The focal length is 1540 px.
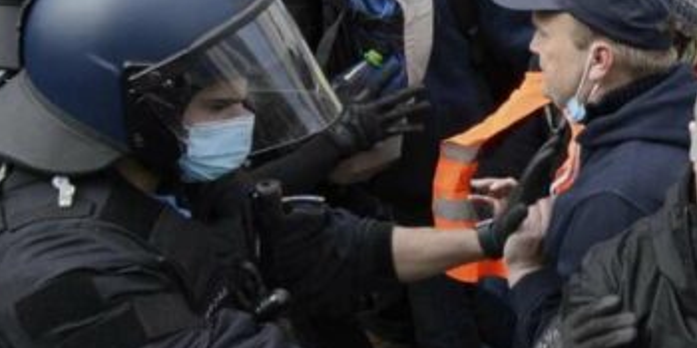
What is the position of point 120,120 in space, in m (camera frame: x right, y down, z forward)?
(-0.43, -0.10, 2.89)

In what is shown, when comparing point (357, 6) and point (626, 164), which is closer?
point (626, 164)

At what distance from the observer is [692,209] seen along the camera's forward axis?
113 inches

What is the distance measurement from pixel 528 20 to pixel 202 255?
226 centimetres

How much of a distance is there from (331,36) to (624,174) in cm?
175

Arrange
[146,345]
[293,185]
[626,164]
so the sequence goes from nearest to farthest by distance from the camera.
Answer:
[146,345] → [626,164] → [293,185]

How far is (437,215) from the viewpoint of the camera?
13.9 feet

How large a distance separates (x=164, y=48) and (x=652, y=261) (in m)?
0.99

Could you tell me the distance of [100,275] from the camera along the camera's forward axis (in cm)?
274

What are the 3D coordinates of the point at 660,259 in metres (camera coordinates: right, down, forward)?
(0.58, 0.16, 2.85)

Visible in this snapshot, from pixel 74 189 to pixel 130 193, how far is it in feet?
0.35

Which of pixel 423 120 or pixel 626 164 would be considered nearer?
pixel 626 164

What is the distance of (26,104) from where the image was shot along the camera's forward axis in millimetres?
3006

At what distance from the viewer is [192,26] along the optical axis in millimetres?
2898

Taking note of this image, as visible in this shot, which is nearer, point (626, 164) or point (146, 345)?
point (146, 345)

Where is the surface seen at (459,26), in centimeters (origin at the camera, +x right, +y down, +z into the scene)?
(36, -48, 496)

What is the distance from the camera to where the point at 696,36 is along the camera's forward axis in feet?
12.5

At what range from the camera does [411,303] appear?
5297 millimetres

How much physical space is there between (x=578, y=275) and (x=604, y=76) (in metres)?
0.63

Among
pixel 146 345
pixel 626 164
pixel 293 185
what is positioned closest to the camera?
pixel 146 345

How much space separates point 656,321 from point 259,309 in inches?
30.6

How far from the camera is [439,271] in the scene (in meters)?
3.63

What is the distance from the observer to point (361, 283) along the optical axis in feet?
11.8
